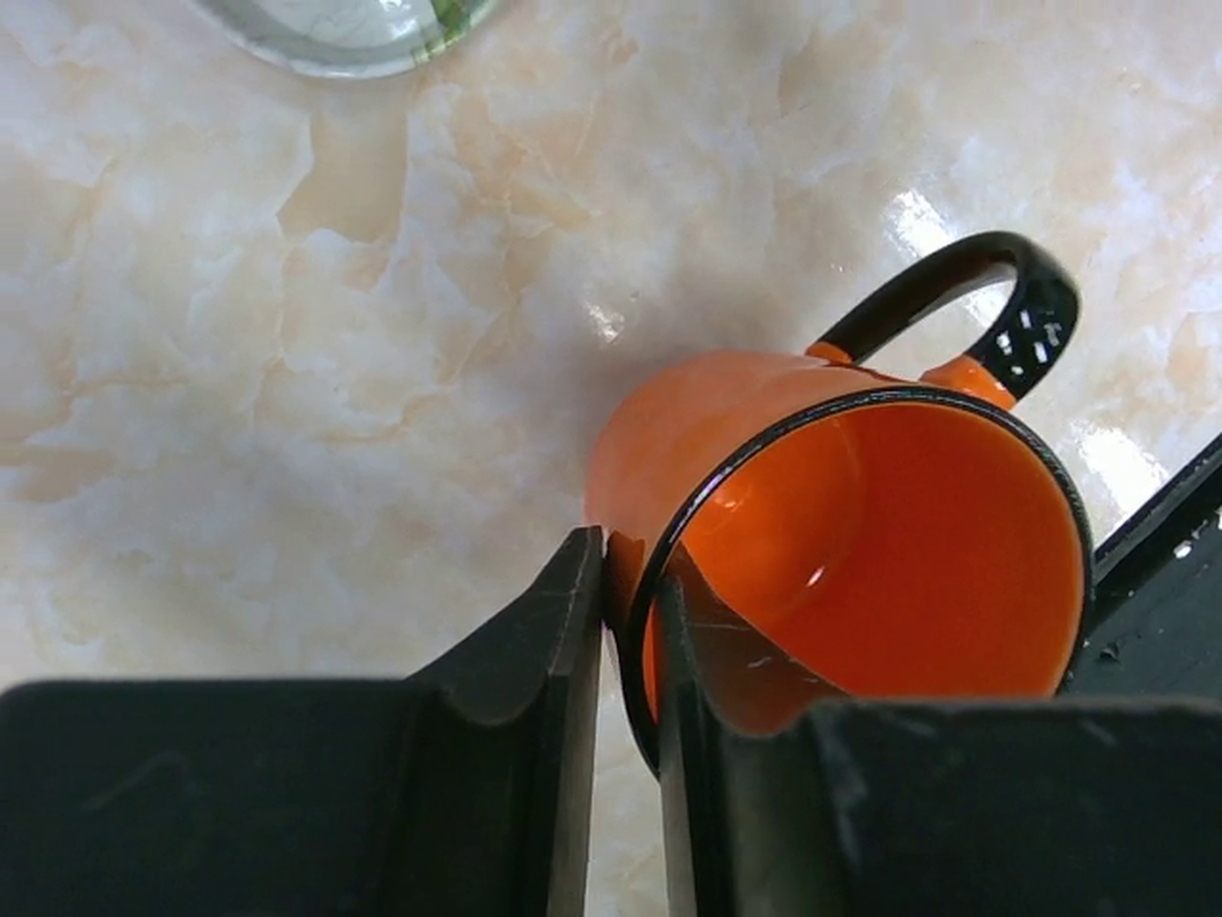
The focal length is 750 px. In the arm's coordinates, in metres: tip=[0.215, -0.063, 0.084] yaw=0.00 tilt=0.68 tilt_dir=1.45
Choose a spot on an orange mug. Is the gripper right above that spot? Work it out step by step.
Orange mug: at (888, 524)
Going straight down, the gripper lands at: (625, 555)
Error right in the image ≈ 0.069 m
Error up in the image ≈ -0.006 m, ignoring height (the point only appears above the landing spot because of the viewpoint)
Image right, in the arm's axes = (cos(yaw), sin(yaw)) = (cos(0.00), sin(0.00)) = (1.000, 0.000)
Image up, in the arm's axes = (-sin(yaw), cos(yaw)) = (0.000, 1.000)
Move = error right × image right + error up × image up = 0.069 × (1.000, 0.000) + (-0.006) × (0.000, 1.000) = (0.069, -0.006) m
Goal = tip + move = (0.215, -0.063) + (0.069, -0.006) = (0.284, -0.069) m
Distance to move = √(0.069² + (-0.006)²) = 0.069 m
Lined up (within 0.02 m)? 0.069 ≥ 0.02, so no
